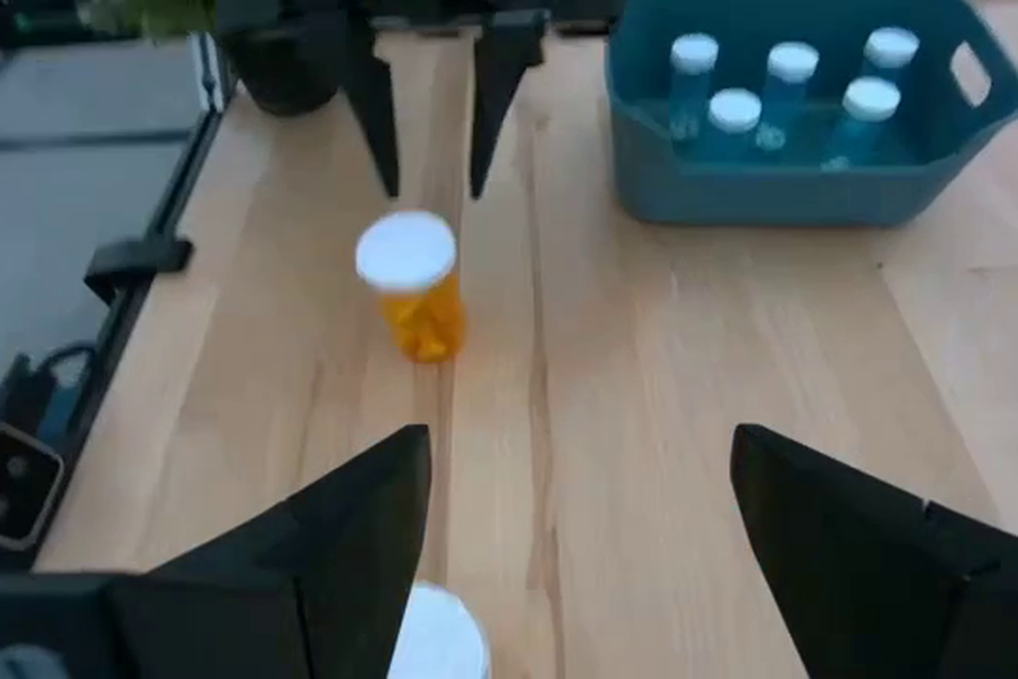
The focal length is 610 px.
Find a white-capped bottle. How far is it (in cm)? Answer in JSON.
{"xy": [696, 48], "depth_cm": 35.7}
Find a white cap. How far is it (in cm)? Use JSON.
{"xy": [408, 244], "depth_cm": 27.5}
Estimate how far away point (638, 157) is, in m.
0.324
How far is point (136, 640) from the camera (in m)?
0.037
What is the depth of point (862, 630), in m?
0.071
